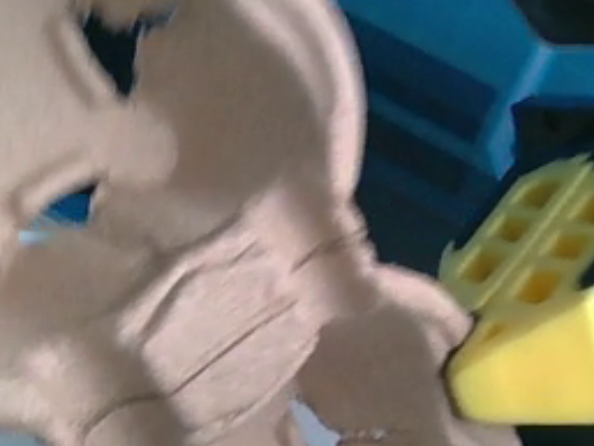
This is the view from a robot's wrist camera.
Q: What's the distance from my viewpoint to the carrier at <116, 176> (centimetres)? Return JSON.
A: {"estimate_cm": 18.9}
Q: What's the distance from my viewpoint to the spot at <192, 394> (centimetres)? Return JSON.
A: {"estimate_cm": 15.6}
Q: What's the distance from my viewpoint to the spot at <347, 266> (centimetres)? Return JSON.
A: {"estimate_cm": 17.5}
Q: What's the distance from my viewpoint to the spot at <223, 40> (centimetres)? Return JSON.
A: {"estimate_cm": 17.6}
